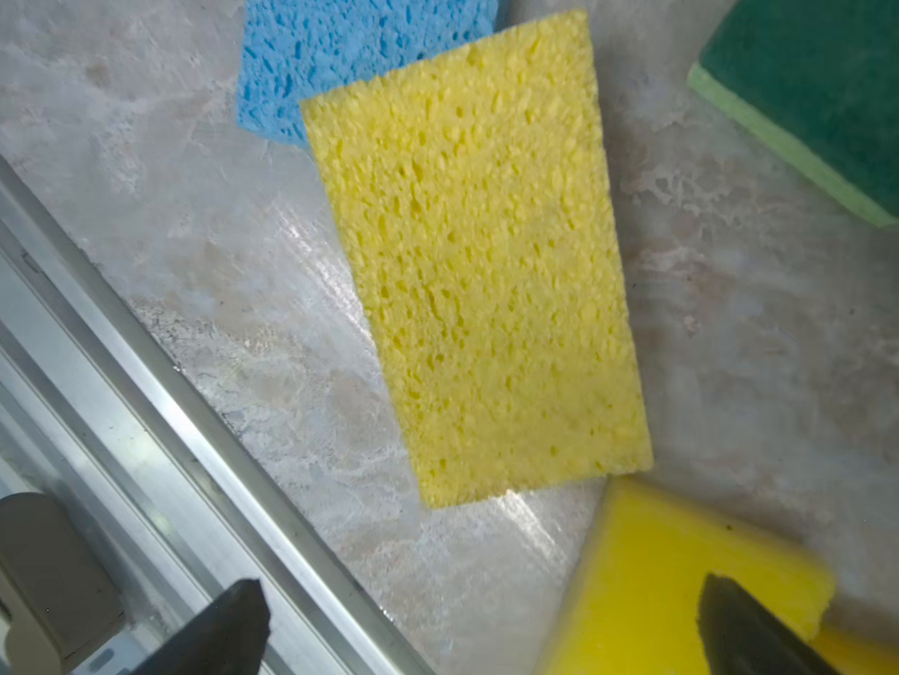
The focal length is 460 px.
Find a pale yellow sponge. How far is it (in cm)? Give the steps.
Position in the image: (455, 148)
Edge pixels: (356, 286), (615, 239)
Size in pixels = √((615 − 356)² + (286 − 239)²) = 263 px
Actual size ≈ 7.5 cm
Depth = focal length × actual size ÷ size in pixels = 460 × 7.5 ÷ 263 = 13.1 cm
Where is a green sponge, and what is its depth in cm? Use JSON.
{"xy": [884, 40], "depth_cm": 11.3}
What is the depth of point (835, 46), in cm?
11.5
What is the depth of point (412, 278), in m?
0.14
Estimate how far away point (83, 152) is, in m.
0.17
